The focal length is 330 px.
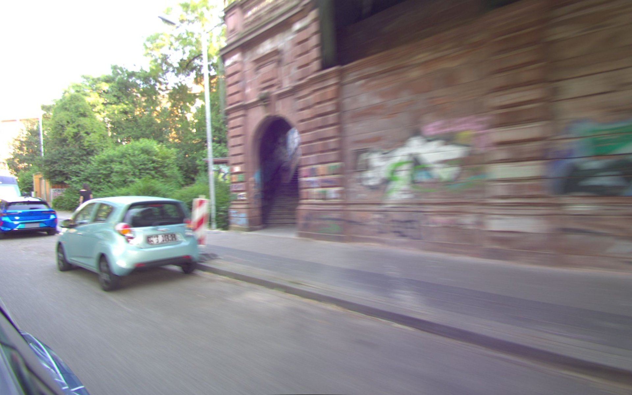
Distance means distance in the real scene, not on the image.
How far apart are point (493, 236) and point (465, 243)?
59 centimetres

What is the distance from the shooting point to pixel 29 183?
1329 inches

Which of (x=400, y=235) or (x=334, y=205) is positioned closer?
(x=400, y=235)

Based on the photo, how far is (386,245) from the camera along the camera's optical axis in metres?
7.49

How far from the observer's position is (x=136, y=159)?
1920 cm

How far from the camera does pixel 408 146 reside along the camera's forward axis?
716 centimetres

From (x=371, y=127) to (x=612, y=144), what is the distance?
4.30m

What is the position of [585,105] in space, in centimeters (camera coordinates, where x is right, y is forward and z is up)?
(432, 518, 140)

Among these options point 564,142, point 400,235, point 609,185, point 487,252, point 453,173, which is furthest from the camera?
point 400,235

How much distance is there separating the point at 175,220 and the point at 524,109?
6.48m

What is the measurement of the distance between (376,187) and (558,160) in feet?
11.4

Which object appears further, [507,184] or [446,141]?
[446,141]

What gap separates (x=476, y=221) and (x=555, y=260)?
1338 mm

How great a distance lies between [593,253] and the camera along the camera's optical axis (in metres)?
5.12

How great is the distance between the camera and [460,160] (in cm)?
644

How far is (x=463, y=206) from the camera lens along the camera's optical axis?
6440 mm

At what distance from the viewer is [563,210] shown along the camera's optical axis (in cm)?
534

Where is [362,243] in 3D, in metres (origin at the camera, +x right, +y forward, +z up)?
(1.25, 7.94, -1.10)

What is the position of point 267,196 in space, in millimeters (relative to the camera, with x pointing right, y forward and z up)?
(-1739, 13032, 16)

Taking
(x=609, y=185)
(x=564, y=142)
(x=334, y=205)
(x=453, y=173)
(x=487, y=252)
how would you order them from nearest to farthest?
(x=609, y=185) < (x=564, y=142) < (x=487, y=252) < (x=453, y=173) < (x=334, y=205)

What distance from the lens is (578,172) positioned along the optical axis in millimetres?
5253

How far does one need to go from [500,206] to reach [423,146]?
1.89 metres
